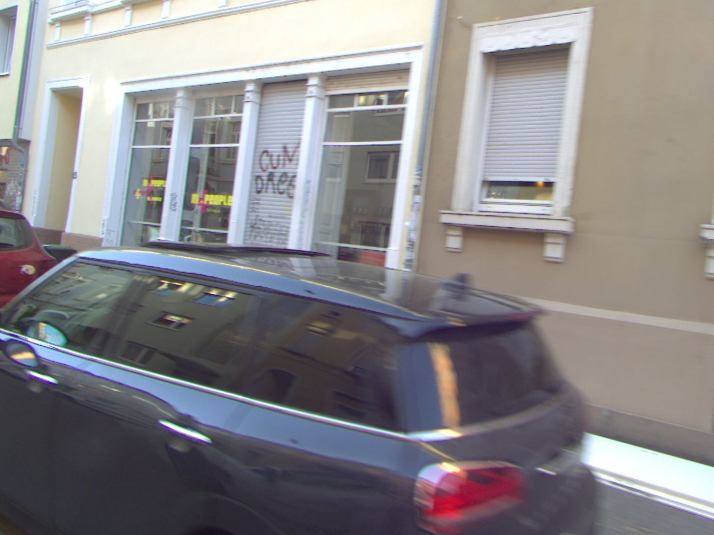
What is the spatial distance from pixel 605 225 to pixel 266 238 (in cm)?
476

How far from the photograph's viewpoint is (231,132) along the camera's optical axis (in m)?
12.2

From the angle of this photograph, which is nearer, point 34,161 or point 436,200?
point 436,200

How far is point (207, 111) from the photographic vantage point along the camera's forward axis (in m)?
9.79

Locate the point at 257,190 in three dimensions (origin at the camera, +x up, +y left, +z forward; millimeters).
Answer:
(1058, 1380, 8272)

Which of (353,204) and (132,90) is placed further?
(353,204)

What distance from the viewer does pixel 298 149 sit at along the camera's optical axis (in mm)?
7841

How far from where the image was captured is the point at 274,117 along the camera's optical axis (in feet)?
26.9

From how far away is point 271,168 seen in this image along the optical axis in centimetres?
815

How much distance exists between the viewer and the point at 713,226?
13.9 ft

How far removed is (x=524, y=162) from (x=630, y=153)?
44.2 inches

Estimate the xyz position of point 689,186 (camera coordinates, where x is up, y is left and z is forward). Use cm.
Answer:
(68, -286, 450)

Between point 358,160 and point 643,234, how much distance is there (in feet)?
29.0

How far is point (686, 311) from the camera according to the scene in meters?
4.42

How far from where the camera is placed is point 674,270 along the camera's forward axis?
4.51 metres

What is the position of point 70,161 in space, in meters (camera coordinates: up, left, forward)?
(2.10, 5.81, 12.49)

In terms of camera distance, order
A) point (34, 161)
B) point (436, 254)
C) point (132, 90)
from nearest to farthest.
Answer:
point (436, 254) < point (132, 90) < point (34, 161)

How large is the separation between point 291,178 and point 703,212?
5.19m

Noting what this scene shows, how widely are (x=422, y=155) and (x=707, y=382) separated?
140 inches

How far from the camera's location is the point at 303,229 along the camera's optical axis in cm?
756

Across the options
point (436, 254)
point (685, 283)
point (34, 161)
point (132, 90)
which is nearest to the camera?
point (685, 283)

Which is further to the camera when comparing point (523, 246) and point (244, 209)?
point (244, 209)

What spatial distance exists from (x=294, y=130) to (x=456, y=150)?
275 cm
